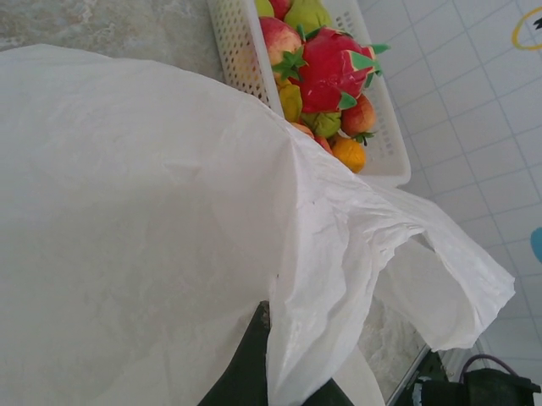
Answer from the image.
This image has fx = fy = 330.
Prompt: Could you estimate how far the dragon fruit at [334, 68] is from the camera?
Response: 36.2 cm, roughly.

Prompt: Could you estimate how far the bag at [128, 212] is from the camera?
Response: 26.4 cm, roughly.

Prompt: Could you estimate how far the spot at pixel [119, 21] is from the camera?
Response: 34.7 cm, roughly.

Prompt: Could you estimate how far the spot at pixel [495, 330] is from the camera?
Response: 70.6 cm, roughly.

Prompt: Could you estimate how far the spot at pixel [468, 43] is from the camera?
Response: 63.4 cm, roughly.

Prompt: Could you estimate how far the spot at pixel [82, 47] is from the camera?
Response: 31.0 cm, roughly.

